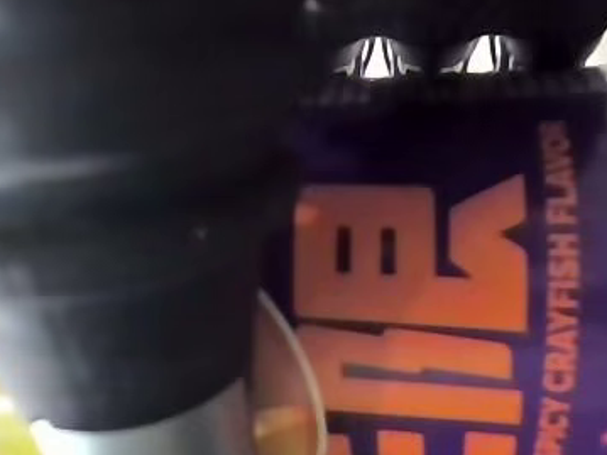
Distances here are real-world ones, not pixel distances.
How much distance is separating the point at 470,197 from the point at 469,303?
1.5cm

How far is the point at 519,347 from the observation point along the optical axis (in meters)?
0.071

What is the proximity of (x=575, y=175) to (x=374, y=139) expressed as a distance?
2.9cm

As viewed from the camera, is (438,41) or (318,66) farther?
(438,41)

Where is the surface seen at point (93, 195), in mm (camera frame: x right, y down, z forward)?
(-19, -3, 49)

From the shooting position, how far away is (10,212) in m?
0.050

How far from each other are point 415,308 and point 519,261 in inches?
0.64

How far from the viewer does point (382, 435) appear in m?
0.074

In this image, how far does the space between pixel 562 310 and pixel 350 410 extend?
34mm

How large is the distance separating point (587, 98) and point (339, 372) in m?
0.055

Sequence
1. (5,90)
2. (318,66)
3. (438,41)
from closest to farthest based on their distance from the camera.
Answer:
(5,90), (318,66), (438,41)

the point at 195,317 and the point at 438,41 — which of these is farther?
the point at 438,41

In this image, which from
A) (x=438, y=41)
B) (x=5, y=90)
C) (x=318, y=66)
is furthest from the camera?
(x=438, y=41)

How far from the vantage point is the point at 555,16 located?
0.268 ft

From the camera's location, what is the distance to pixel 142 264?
52 mm

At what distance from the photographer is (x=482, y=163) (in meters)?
0.072

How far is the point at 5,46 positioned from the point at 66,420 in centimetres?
4.2

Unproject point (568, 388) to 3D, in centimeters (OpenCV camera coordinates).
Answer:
(3.9, 2.3, 7.1)

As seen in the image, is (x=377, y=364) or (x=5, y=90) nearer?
(x=5, y=90)

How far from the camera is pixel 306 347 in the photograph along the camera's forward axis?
0.246ft

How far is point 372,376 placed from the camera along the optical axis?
0.074 metres

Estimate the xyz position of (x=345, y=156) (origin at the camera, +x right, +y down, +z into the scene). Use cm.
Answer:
(0.6, -1.0, 7.7)

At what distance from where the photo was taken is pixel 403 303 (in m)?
0.073
